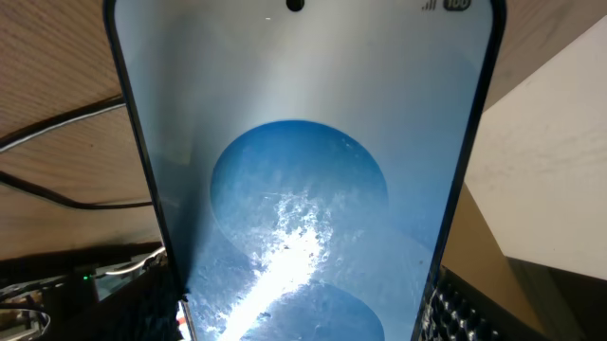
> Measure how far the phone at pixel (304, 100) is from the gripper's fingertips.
approximately 5.6cm
